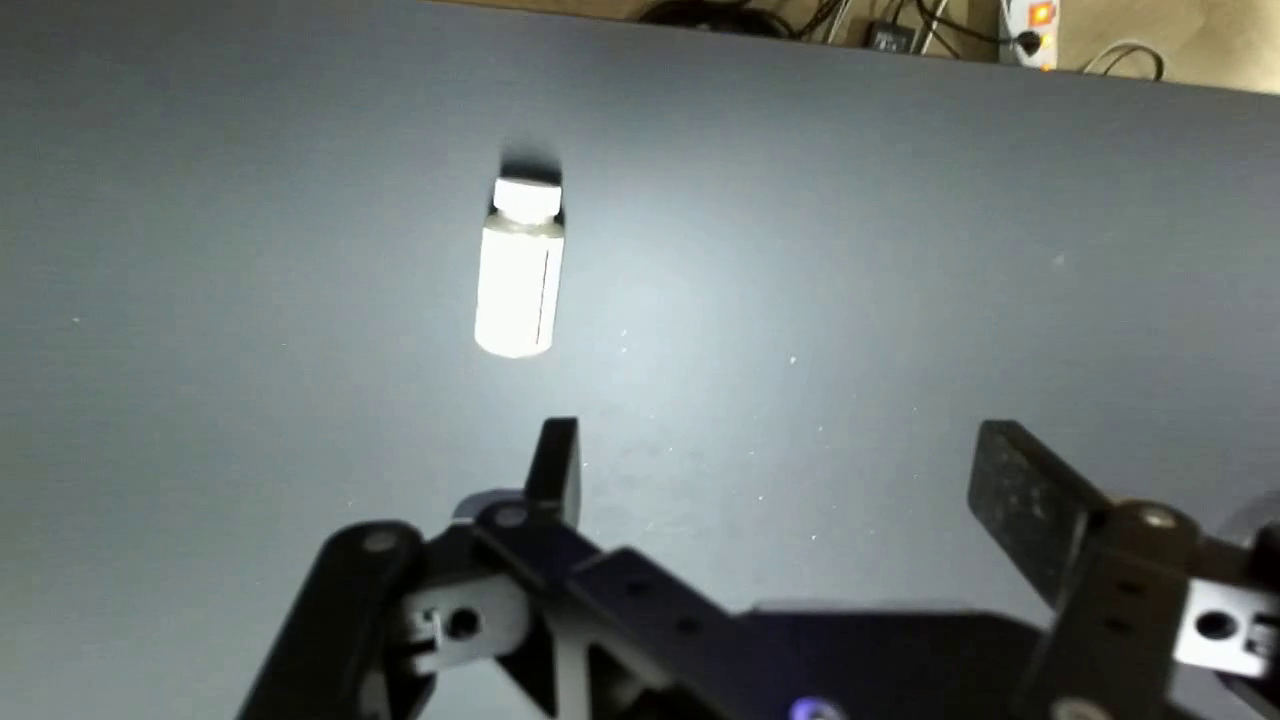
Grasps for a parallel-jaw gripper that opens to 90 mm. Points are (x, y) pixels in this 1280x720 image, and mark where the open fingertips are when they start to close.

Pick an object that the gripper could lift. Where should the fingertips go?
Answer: [[469, 255], [577, 272]]

